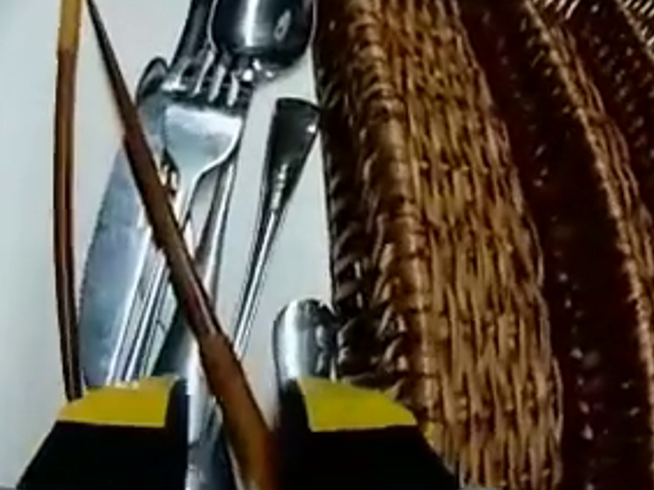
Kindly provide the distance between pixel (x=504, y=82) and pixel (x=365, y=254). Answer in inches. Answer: Estimated: 4.8 in.
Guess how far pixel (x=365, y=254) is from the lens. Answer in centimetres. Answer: Maybe 13.6 cm.
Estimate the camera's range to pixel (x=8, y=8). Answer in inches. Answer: 6.6 in, roughly.
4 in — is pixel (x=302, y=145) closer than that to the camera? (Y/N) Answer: N
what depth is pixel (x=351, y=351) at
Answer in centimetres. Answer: I'd estimate 13.9 cm.
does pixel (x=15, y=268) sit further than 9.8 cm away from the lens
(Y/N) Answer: Y
